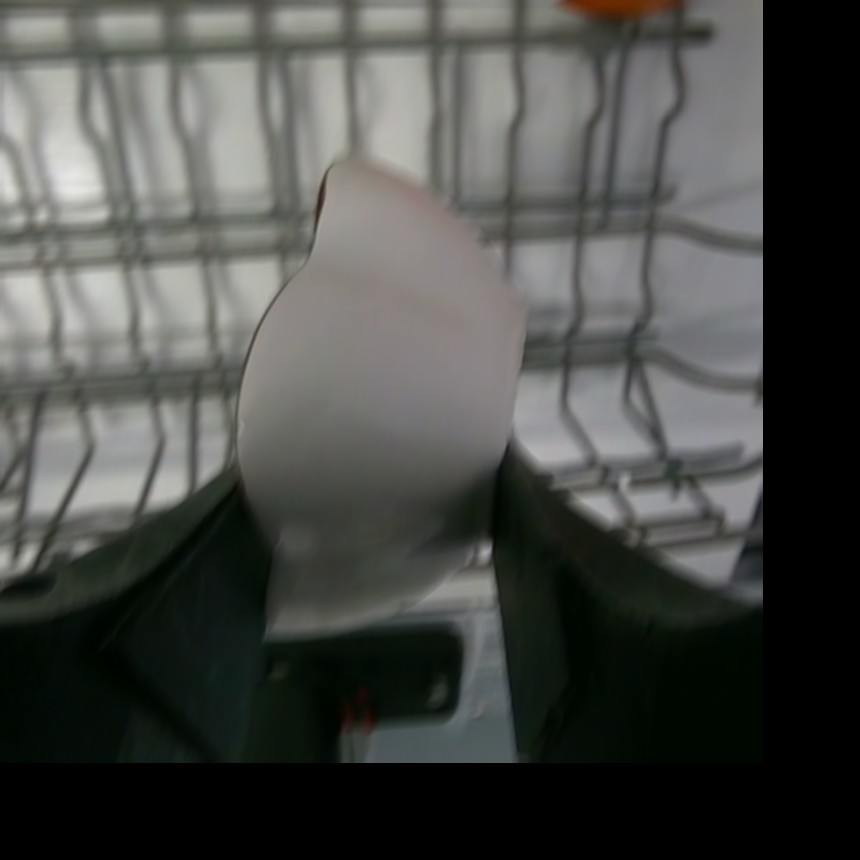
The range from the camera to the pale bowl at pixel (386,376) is 4.8 inches.
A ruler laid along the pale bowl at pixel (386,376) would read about 3.5 inches.
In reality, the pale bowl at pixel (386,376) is 2.0 inches wide.
